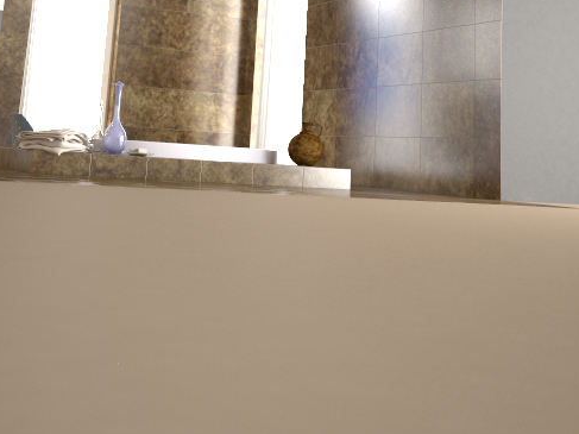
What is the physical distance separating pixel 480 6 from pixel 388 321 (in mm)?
5608

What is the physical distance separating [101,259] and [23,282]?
31cm

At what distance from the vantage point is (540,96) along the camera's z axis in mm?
6468

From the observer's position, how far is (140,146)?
6.18 meters

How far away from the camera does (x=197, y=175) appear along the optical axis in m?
6.16

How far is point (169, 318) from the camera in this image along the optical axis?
110 cm

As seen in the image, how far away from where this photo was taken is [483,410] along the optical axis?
0.79m

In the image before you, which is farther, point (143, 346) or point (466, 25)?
point (466, 25)

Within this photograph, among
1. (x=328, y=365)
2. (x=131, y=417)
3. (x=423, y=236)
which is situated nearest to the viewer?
(x=131, y=417)

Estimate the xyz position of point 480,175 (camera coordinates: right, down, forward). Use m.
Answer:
(1.17, -0.26, 6.54)

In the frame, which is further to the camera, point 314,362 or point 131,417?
point 314,362

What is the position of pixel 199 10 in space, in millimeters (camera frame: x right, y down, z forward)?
(-836, -1863, 9462)

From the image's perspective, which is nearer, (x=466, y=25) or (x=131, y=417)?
(x=131, y=417)

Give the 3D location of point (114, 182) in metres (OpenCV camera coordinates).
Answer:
(-0.84, -0.16, 5.06)

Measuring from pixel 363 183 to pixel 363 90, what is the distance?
2.20 ft

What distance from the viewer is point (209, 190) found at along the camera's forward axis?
4.77m

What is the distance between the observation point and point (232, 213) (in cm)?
308

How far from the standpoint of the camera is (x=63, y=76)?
29.4 ft

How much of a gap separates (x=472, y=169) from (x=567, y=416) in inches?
233

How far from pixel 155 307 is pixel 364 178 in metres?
6.65

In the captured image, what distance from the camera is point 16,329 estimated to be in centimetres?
97

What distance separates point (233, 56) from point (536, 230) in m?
6.68

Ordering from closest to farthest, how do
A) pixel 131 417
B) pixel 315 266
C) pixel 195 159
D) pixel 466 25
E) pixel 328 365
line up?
pixel 131 417 < pixel 328 365 < pixel 315 266 < pixel 195 159 < pixel 466 25
